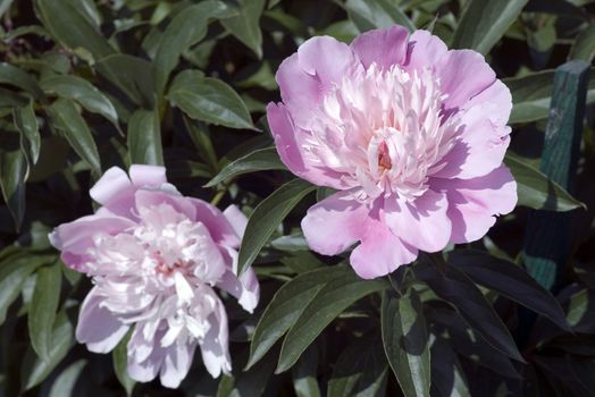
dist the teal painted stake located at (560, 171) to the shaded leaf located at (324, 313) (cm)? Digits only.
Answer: 17.8
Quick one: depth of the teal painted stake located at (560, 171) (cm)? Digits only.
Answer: 84.7
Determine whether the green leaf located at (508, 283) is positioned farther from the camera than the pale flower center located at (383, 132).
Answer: yes
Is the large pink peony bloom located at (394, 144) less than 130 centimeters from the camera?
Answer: yes
